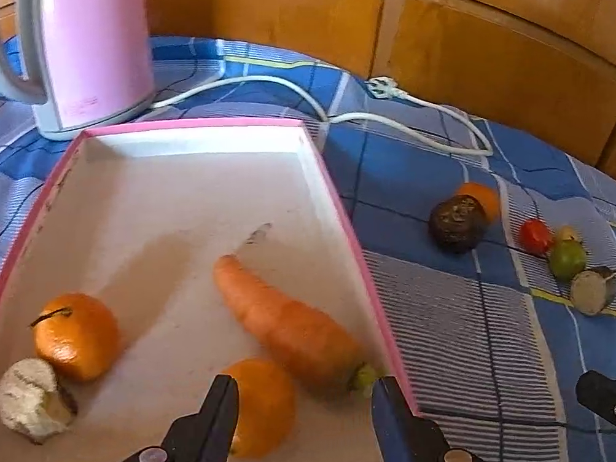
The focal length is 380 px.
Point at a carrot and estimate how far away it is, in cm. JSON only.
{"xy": [301, 335], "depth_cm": 15.3}
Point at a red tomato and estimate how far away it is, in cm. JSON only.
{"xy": [537, 238], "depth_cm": 25.6}
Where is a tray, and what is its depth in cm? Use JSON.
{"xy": [130, 222], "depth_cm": 22.3}
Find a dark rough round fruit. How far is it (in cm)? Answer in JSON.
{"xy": [458, 222], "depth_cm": 23.6}
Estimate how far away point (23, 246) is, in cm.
16.8
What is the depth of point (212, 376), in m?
0.16
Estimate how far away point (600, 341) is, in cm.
20.8
